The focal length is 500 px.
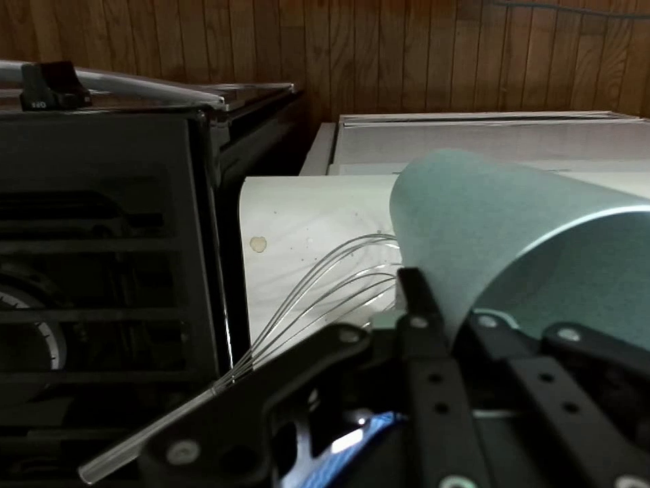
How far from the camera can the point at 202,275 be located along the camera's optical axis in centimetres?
33.7

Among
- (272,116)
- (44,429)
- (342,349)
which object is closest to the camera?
(342,349)

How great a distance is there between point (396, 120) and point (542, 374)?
0.99 m

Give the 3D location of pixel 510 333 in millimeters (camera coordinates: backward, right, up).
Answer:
(-123, 46, -22)

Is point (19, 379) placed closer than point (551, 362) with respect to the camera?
No

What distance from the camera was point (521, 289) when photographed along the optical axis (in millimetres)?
212

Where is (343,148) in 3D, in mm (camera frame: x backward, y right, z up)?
(-707, 27, 137)

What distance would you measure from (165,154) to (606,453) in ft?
0.94

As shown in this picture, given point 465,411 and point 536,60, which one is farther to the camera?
point 536,60

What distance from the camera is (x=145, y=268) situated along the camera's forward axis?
13.87 inches

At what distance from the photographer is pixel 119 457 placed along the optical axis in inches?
14.60

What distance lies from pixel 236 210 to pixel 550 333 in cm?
27.1

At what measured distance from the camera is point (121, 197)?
32.3 centimetres

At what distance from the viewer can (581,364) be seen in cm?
11.2

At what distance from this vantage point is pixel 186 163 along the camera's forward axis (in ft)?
1.02

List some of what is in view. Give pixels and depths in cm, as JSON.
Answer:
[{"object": "teal cup", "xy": [460, 217], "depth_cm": 16.1}]

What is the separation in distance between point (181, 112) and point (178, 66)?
0.98m

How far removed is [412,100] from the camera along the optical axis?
3.978ft
